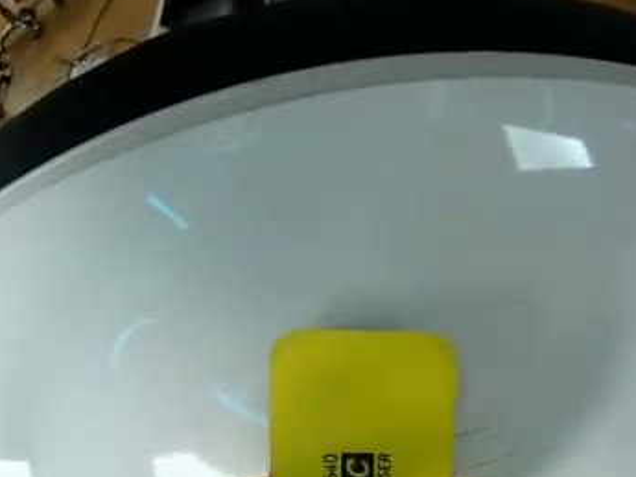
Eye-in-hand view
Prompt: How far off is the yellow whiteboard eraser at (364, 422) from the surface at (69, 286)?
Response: about 0.135 meters

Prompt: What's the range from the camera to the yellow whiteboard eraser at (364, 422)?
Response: about 0.082 meters

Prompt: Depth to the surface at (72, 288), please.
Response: about 0.141 meters

